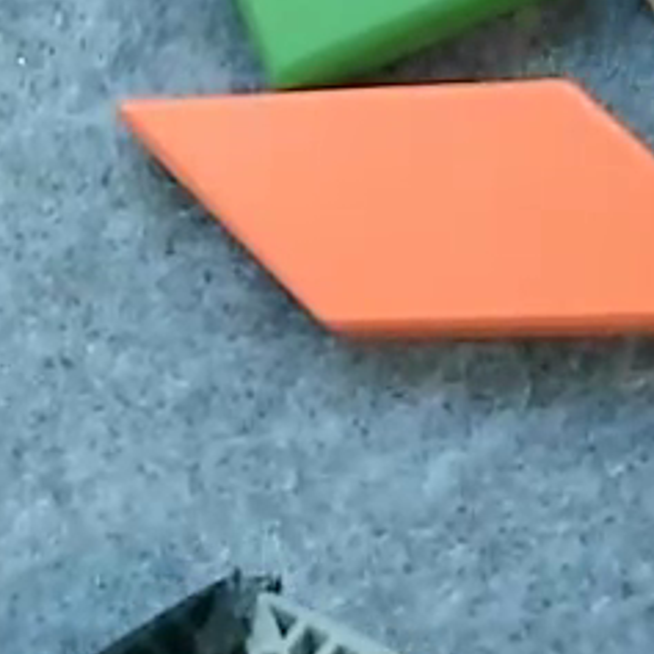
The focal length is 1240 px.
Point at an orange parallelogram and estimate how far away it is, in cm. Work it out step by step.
Position in the image: (489, 208)
Edge pixels: (469, 84), (469, 335)
Span in the image = 335 - 84 = 251 px
Real span ≈ 2.5 cm
Distance = focal length * real span / span in the image = 1240 * 2.5 / 251 = 12.4 cm
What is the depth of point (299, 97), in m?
0.129
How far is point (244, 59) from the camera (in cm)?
14.1
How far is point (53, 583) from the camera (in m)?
0.141
